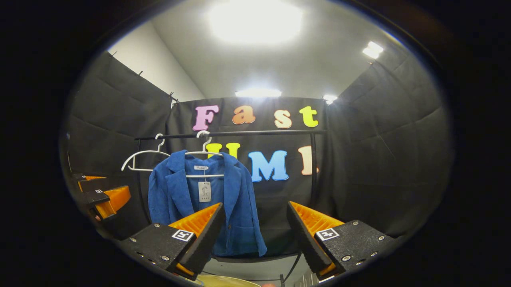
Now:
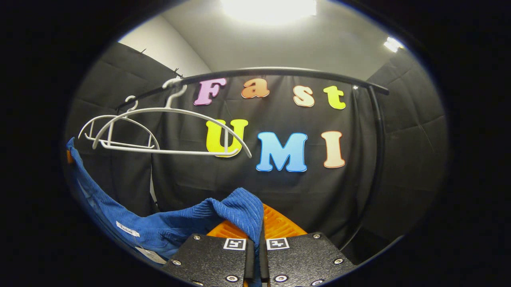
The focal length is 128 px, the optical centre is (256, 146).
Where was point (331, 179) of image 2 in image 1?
[309, 183]
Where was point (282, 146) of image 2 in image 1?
[268, 161]
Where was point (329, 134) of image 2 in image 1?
[304, 148]
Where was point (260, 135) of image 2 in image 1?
[250, 154]
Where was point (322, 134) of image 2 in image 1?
[299, 150]
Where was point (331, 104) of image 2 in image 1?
[306, 123]
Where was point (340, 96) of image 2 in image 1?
[313, 115]
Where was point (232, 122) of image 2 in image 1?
[227, 145]
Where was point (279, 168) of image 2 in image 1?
[267, 178]
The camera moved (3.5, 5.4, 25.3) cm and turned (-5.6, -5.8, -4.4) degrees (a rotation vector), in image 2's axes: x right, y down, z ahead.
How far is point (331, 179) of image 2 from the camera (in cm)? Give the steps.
In image 1: (309, 183)
Lens distortion: too large to triangulate
Depth ≈ 69.4 cm
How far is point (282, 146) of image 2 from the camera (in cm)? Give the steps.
In image 1: (268, 161)
Lens distortion: small
Without the rotation = (268, 161) rotated by (5.6, 5.8, 4.4) degrees = (280, 150)
Shift in y = 150 - 146 = 4 px, too small to triangulate
Depth ≈ 79.9 cm
